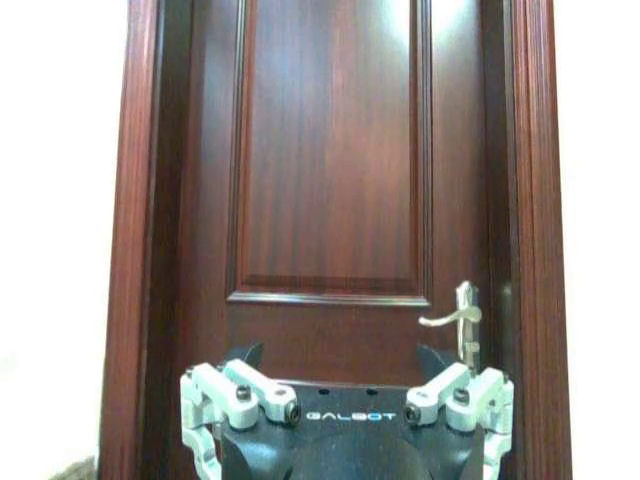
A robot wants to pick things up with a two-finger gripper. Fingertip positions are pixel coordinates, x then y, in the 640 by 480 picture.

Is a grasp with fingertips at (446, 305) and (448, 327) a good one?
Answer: Yes

